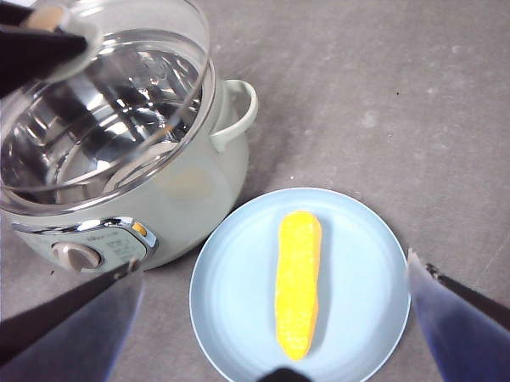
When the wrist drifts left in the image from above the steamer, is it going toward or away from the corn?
Away from.
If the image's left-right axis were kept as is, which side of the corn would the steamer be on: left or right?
Left.
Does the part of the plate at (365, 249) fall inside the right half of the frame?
Yes.
